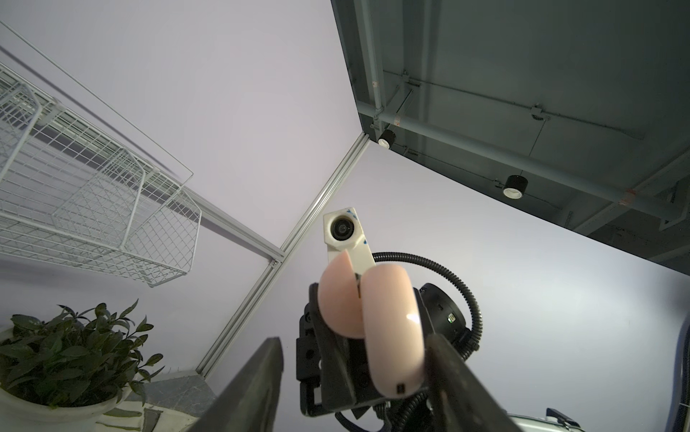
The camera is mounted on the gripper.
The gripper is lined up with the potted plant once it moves thirty-three centimetres to the left and nineteen centimetres down.
